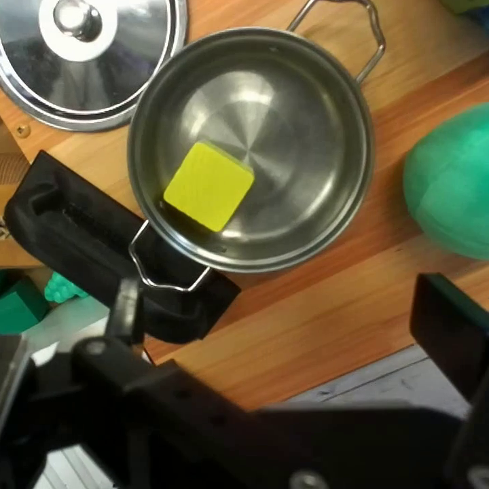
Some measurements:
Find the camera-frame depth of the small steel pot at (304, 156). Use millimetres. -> Around 245 mm.
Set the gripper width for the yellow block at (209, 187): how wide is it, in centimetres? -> 3.2 cm or so.
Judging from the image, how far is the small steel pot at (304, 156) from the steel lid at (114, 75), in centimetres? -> My estimate is 10.2 cm.
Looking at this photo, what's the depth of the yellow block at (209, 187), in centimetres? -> Maybe 22.9 cm.
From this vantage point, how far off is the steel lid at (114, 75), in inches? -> Roughly 9.7 in from the viewpoint.
